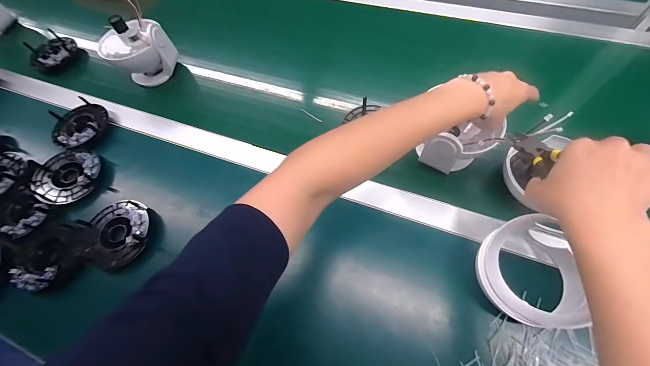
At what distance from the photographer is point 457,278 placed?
0.372 metres

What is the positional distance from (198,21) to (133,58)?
36.4 cm

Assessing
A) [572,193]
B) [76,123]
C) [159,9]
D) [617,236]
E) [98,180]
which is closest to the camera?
[617,236]

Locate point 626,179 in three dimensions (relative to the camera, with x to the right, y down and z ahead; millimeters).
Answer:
(238, -3, 223)

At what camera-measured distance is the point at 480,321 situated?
1.145 ft

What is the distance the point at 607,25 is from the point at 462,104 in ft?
1.807

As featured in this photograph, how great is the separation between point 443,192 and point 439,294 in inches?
7.74

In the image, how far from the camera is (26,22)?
0.777 metres

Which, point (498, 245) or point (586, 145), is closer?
point (586, 145)

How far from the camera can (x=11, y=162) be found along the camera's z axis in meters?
0.489

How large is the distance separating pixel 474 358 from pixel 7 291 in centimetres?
61.9

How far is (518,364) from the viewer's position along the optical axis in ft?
1.069

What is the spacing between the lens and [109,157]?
20.10 inches

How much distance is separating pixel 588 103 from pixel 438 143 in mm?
545

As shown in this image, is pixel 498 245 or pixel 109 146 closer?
pixel 498 245

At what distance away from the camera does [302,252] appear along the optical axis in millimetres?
473

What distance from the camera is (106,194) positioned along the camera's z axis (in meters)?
0.486

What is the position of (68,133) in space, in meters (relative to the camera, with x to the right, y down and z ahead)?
(-0.468, -0.090, 0.516)

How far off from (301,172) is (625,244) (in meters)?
0.241

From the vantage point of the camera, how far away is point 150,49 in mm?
509

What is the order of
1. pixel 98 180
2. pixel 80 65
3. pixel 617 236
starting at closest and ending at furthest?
pixel 617 236, pixel 98 180, pixel 80 65

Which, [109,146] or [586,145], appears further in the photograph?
[109,146]

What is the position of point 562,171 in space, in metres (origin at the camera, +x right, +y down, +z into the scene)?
(0.212, -0.010, 0.252)
